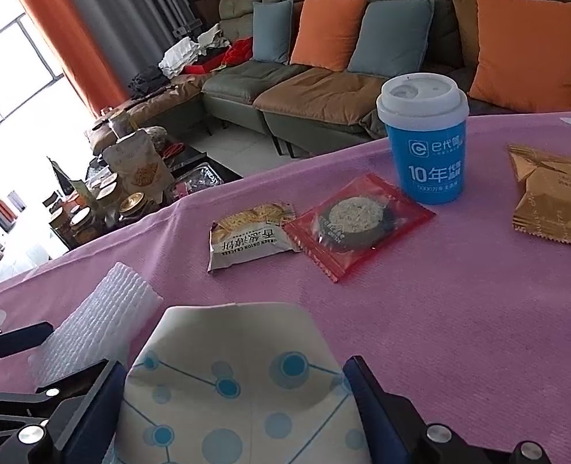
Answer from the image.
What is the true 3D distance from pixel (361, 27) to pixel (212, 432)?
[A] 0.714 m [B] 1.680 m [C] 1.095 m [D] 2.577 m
[B]
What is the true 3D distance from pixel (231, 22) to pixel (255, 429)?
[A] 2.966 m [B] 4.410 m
[A]
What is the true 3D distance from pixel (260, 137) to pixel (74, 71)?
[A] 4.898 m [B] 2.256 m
[B]
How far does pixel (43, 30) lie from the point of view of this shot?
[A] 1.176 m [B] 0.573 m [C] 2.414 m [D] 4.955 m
[C]
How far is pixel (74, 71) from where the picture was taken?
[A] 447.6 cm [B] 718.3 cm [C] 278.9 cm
[C]
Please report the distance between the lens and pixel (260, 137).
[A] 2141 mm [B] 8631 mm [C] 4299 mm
[A]
